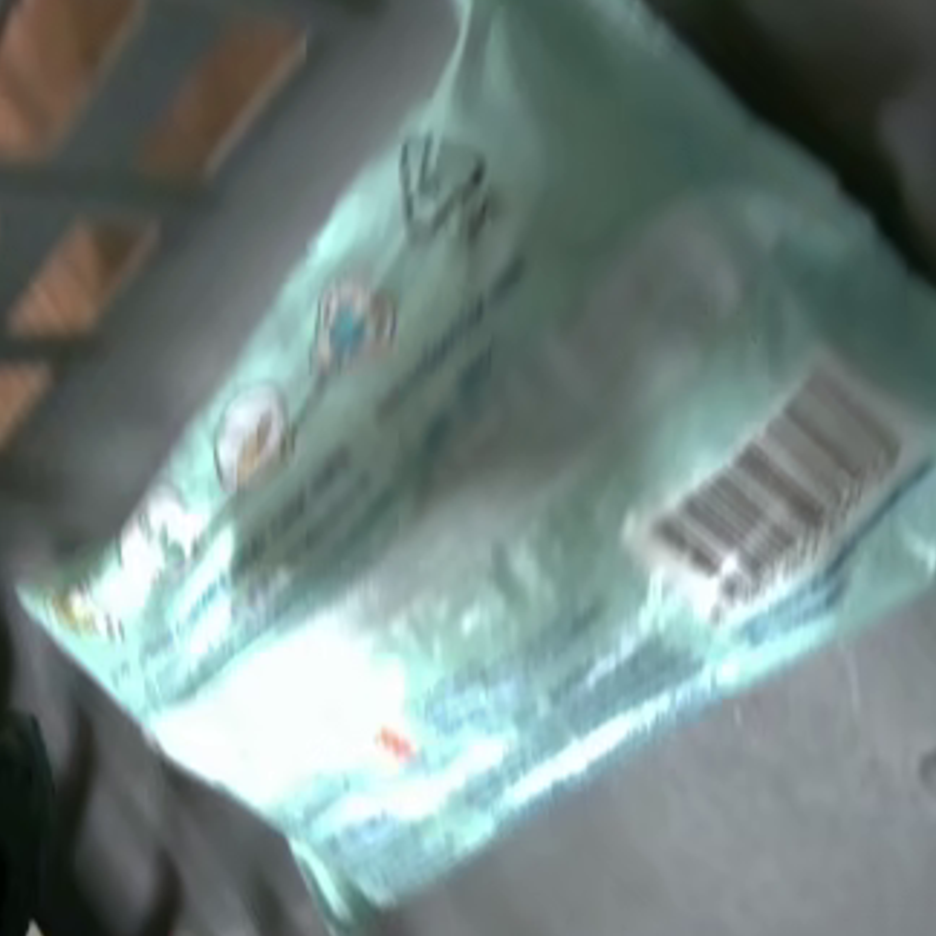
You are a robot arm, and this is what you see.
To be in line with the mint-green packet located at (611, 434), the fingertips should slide 12 millimetres to the right.
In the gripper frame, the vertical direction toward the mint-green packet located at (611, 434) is up.
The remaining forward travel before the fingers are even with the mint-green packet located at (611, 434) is 16 millimetres.
